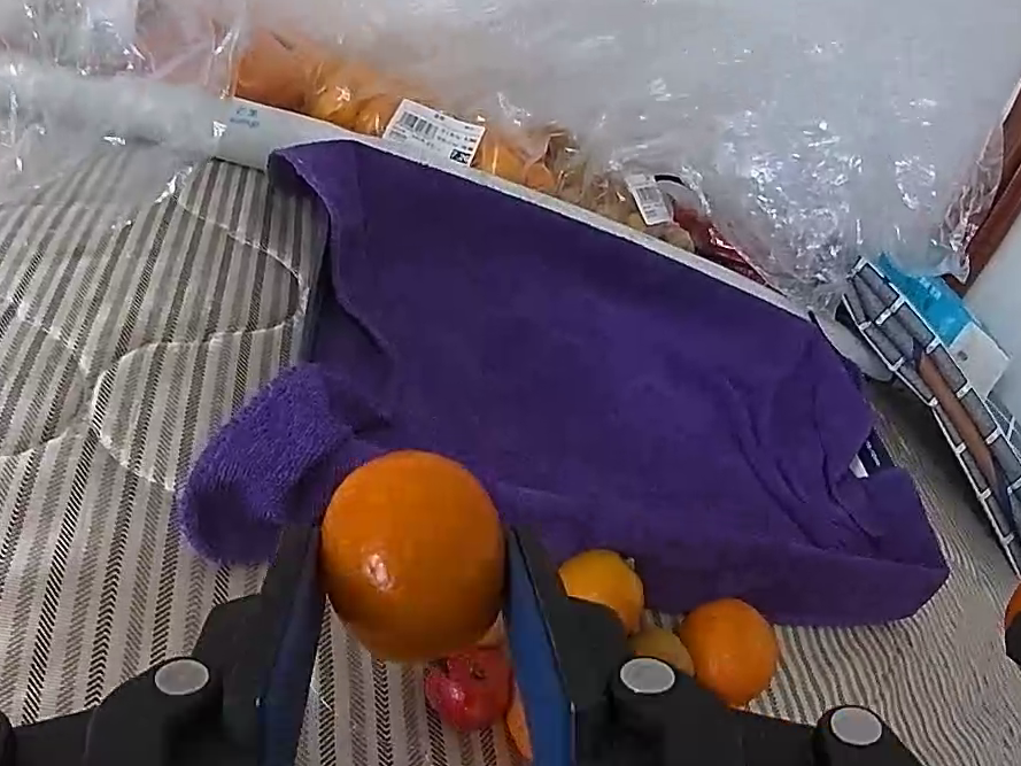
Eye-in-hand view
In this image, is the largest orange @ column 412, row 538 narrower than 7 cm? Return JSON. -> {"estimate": true}
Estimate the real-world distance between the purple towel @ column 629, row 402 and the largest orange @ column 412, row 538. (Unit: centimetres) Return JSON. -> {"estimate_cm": 24.2}
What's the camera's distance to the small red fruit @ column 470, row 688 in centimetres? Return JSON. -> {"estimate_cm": 17.7}
